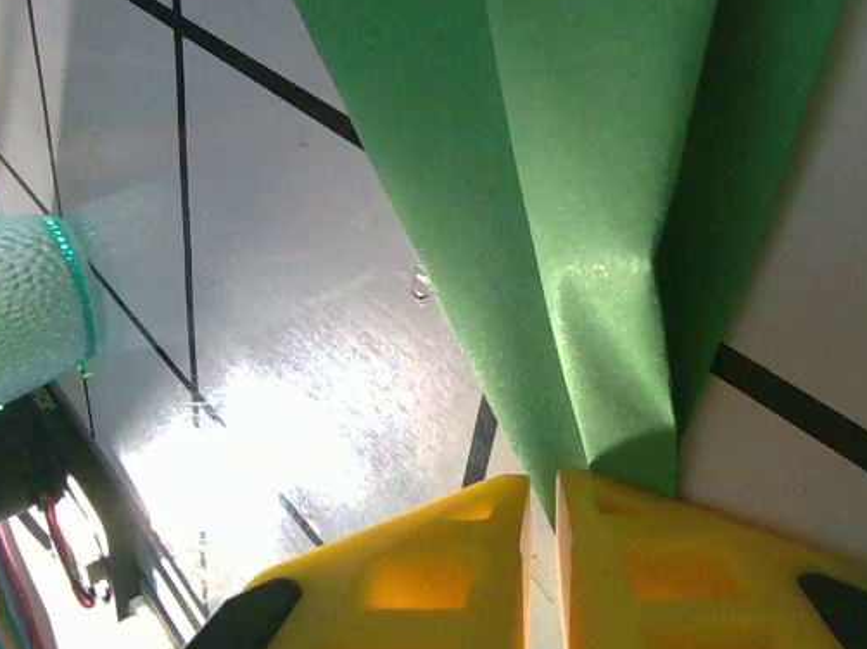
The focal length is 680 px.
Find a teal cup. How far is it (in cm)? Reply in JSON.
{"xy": [28, 309], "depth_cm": 21.4}
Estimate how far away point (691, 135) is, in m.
0.067
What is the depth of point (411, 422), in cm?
11.7
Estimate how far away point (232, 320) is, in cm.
15.8
